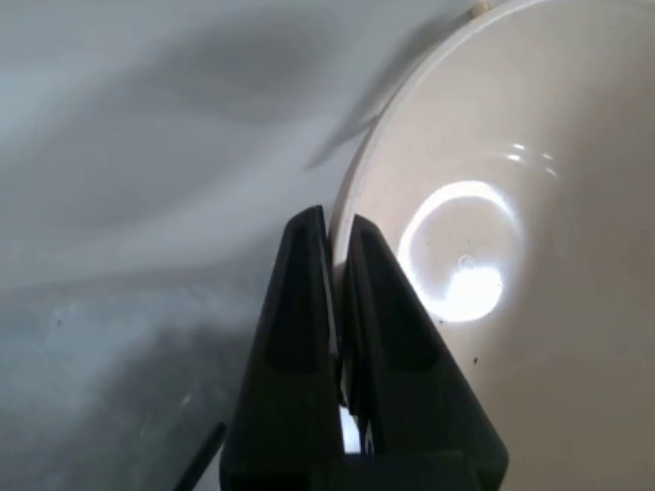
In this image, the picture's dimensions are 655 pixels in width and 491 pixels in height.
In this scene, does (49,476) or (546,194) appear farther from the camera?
(49,476)

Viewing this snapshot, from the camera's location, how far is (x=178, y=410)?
2.462 ft

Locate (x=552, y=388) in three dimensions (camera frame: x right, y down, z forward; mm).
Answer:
(80, 51, 175)

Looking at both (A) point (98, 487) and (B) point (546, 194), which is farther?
(A) point (98, 487)

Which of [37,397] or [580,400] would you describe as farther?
[37,397]

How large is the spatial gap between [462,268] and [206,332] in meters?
0.682

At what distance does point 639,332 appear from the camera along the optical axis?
0.565 ft

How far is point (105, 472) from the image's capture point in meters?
0.691

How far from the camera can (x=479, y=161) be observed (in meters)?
0.169

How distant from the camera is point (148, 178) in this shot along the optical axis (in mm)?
316

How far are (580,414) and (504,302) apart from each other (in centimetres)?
4.5

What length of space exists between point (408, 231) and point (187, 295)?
689 millimetres

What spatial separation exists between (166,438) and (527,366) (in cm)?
69.5

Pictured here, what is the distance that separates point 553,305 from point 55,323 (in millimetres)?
725

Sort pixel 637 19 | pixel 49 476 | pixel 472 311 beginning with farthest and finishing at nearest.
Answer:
pixel 49 476 → pixel 472 311 → pixel 637 19

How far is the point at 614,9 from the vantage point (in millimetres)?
128

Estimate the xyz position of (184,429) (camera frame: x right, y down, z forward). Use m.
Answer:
(-0.230, 0.295, 0.749)

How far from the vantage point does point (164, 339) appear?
765 millimetres

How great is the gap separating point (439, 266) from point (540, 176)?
0.048 m

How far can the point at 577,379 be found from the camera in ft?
0.572

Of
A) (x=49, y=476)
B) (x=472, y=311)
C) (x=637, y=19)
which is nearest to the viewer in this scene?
(x=637, y=19)

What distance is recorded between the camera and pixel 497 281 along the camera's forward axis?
0.182 metres

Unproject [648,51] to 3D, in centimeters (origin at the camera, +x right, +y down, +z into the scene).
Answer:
(9.0, -5.5, 14.1)
